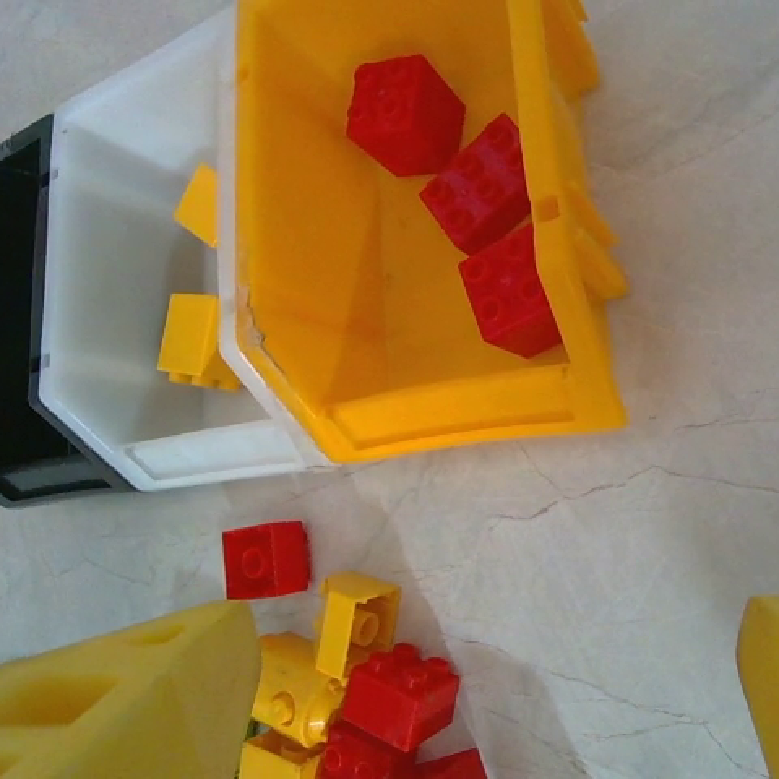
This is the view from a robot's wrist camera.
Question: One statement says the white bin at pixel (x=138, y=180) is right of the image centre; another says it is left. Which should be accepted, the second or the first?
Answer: the second

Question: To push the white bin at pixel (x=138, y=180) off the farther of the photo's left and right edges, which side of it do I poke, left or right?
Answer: left

